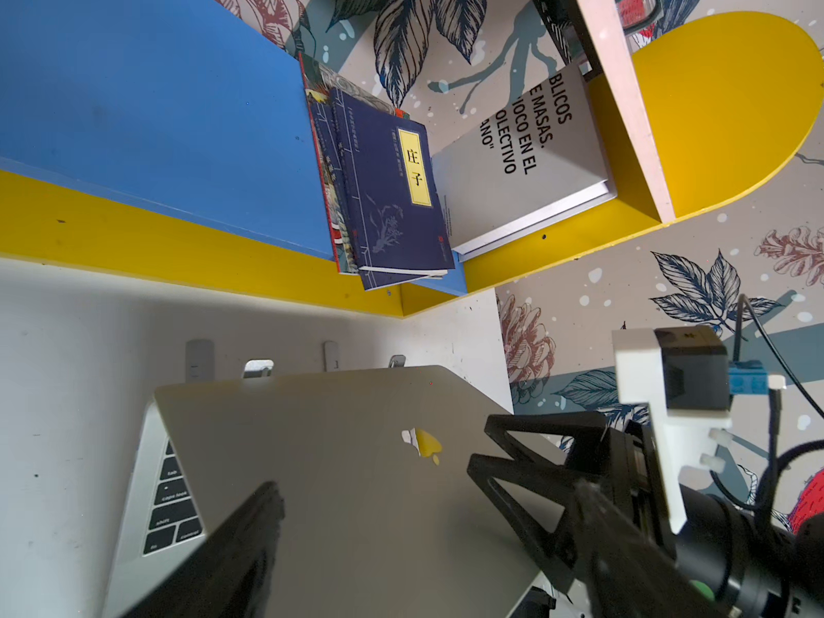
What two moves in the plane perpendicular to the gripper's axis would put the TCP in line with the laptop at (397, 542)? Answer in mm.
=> left by 18 millimetres, then down by 101 millimetres
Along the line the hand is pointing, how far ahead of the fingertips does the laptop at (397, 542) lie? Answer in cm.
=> 4.8 centimetres
